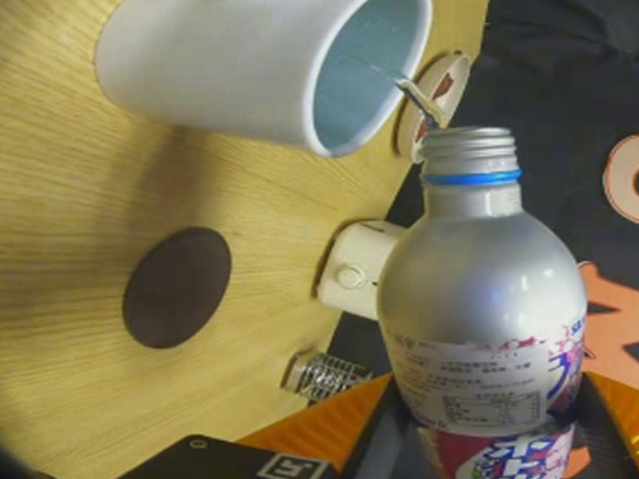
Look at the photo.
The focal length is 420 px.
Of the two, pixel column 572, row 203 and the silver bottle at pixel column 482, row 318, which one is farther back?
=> My answer is pixel column 572, row 203.
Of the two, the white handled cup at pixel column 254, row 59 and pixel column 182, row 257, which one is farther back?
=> My answer is pixel column 182, row 257.
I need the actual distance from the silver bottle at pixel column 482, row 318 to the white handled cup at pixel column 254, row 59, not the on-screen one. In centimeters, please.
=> Roughly 9.3 centimeters.
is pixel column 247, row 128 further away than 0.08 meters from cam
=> Yes.
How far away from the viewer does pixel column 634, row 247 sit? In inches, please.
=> Looks like 25.9 inches.
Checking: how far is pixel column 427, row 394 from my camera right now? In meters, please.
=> 0.110 meters or so.
